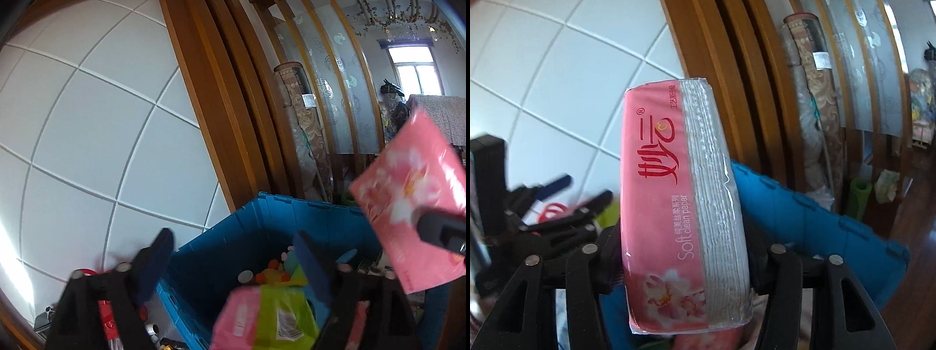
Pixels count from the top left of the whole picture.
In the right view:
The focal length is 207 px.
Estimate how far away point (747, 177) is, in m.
0.513
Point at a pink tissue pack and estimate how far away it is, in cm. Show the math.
Location: (674, 200)
Edge pixels: (621, 214), (739, 201)
Apparent size = √((739 - 621)² + (214 - 201)²) = 119 px
Actual size ≈ 5.3 cm
Depth = focal length × actual size / apparent size = 207 × 5.3 / 119 = 9.2 cm
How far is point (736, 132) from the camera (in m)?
0.814
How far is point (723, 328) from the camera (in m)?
0.063
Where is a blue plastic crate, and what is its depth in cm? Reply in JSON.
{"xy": [821, 220], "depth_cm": 27.2}
